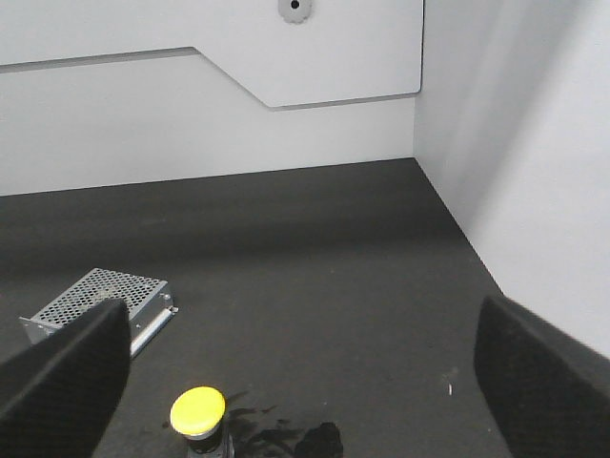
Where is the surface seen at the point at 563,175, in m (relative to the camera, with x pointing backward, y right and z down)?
(-0.390, 0.213, -0.032)

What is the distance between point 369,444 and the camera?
38.3 centimetres

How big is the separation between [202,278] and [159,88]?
37.8cm

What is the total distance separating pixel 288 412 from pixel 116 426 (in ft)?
0.502

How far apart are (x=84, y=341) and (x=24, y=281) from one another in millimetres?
643

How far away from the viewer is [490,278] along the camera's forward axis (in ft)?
1.811

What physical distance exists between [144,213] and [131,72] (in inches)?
9.35

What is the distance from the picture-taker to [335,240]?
2.157ft

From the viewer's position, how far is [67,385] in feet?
0.294

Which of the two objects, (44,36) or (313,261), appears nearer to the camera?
(313,261)

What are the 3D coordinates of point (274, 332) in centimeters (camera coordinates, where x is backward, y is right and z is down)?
(-50.8, -3.2, 12.8)

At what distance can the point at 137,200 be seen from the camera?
83.5 cm

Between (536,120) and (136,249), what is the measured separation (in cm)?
53.8

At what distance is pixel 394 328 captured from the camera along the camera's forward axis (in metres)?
0.494

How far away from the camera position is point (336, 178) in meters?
0.839

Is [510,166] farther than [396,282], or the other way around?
[396,282]

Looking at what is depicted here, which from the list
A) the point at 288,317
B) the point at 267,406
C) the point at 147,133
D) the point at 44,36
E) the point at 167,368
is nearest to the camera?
the point at 267,406

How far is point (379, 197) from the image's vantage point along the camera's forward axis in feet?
2.487

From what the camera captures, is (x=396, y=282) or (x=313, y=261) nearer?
(x=396, y=282)

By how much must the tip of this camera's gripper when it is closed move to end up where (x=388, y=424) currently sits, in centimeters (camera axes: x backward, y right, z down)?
(-27.7, 7.0, 14.6)

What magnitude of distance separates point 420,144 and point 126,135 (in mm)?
527

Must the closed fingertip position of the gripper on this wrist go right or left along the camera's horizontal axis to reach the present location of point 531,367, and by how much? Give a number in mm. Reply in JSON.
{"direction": "right", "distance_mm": 46}

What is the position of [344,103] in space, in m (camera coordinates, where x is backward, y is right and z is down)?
(-0.838, 0.072, -0.196)

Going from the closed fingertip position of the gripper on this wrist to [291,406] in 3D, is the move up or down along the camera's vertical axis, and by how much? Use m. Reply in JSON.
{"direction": "down", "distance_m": 0.142}

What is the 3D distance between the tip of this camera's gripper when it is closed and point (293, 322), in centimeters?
40.8

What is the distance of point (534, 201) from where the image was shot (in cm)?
44.3

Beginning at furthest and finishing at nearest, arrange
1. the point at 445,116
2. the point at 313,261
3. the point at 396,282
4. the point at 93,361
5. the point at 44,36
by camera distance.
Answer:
the point at 44,36 > the point at 445,116 > the point at 313,261 > the point at 396,282 > the point at 93,361
